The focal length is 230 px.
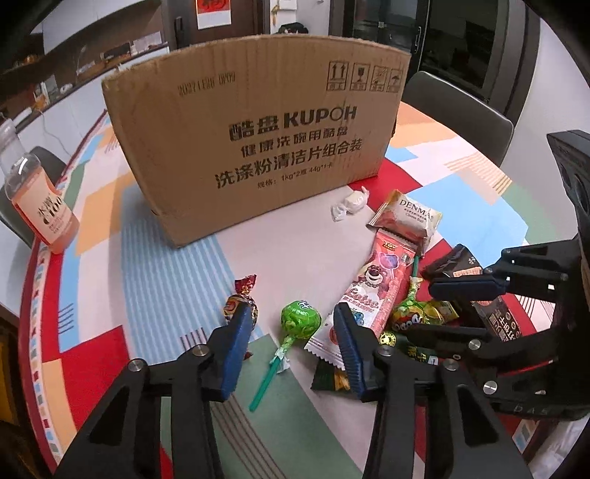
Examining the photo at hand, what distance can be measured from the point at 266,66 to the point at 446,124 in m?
0.631

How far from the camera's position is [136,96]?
7.5 centimetres

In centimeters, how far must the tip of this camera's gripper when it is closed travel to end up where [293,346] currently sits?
3.0

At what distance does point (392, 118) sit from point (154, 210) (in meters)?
0.221

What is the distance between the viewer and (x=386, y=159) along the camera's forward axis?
0.270 m

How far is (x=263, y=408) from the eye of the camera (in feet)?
0.382

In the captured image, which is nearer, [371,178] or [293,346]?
[293,346]

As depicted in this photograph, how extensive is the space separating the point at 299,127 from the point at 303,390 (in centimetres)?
17.8

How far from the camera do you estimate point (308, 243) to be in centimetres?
18.9

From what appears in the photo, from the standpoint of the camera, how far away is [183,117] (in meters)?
0.100

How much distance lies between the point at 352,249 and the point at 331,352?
9.1 cm

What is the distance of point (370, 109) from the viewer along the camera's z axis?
0.515ft

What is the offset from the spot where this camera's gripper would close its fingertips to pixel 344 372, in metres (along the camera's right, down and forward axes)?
(0.032, 0.039, -0.010)

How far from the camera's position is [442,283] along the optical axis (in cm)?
13.3

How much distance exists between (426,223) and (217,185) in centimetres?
17.2

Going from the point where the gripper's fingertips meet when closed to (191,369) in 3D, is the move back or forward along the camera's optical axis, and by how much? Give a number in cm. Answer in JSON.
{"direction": "back", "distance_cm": 6.6}

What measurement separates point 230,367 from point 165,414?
0.325ft

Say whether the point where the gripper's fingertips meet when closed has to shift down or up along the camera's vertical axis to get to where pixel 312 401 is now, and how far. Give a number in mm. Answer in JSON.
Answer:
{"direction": "down", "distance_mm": 60}

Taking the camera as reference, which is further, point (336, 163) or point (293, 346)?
point (336, 163)

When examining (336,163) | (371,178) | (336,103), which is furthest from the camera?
(371,178)

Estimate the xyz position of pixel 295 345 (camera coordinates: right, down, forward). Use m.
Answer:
(0.002, 0.063, 0.141)

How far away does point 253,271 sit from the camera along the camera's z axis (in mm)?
173

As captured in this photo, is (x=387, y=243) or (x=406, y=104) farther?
(x=406, y=104)

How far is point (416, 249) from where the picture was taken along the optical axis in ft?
0.594

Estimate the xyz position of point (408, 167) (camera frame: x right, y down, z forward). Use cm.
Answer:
(15.8, -11.3, 26.4)

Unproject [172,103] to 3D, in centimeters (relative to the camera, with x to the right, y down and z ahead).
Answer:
(-6.4, -7.9, 9.0)

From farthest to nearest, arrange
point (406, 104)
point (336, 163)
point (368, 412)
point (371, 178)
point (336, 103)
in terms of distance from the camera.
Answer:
point (406, 104) > point (371, 178) > point (336, 163) > point (336, 103) > point (368, 412)
